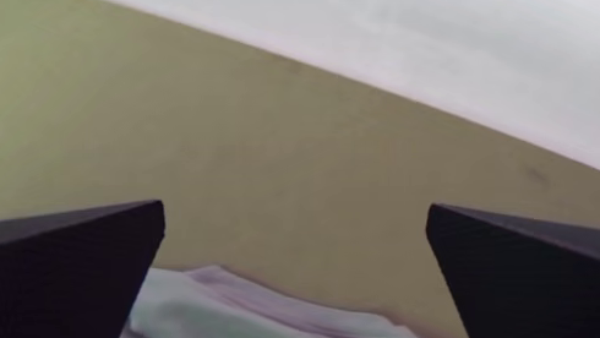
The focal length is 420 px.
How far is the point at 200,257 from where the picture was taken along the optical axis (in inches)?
13.88

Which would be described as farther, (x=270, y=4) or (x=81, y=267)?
(x=270, y=4)

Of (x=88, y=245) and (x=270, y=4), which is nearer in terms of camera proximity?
(x=88, y=245)

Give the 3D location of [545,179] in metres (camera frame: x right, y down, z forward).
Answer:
(0.262, 0.019, 0.397)

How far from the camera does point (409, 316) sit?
33.1 centimetres

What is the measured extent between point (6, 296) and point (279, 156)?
1.180ft

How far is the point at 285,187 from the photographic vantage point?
391 millimetres

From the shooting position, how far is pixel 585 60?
347mm

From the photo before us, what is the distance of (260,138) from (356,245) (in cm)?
14.2

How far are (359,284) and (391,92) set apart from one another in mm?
239

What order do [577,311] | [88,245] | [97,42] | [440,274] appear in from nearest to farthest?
1. [577,311]
2. [88,245]
3. [440,274]
4. [97,42]

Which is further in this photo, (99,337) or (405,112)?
(405,112)

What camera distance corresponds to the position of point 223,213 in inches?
14.79

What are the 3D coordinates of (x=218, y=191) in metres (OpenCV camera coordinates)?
(-0.075, 0.022, 0.386)

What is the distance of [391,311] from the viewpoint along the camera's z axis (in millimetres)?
333

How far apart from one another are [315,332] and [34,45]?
1.646 ft

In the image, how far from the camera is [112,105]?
1.416 ft

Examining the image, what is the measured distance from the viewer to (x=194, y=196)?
382 mm

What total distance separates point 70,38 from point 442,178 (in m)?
0.491

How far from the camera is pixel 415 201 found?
386 mm

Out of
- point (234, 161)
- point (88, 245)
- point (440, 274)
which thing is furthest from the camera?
point (234, 161)

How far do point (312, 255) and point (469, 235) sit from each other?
0.277 m

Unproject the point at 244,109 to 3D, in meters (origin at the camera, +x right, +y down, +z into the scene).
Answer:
(-0.058, -0.062, 0.435)
